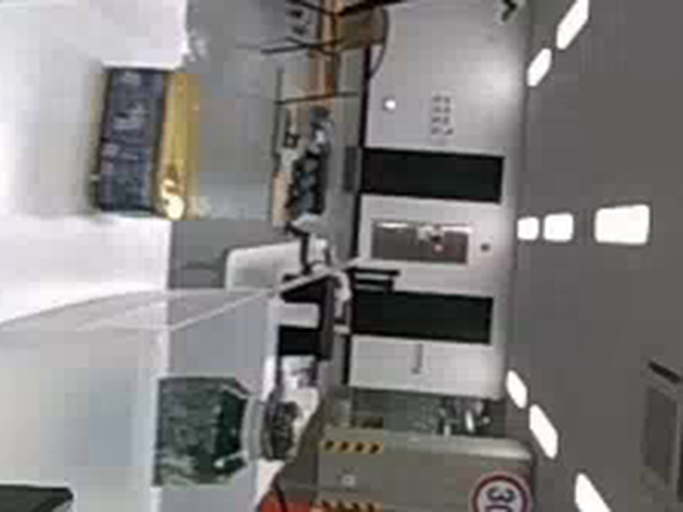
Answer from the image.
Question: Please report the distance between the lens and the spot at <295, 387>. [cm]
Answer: Approx. 188.1 cm.

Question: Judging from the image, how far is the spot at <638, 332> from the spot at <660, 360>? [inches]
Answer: Approx. 19.0 in.

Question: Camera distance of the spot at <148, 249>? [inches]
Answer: Approx. 22.2 in.

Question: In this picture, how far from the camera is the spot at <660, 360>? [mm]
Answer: Approx. 4392 mm.

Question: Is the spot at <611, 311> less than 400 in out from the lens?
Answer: Yes.

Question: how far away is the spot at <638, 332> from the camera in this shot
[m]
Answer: Approx. 4.852 m.

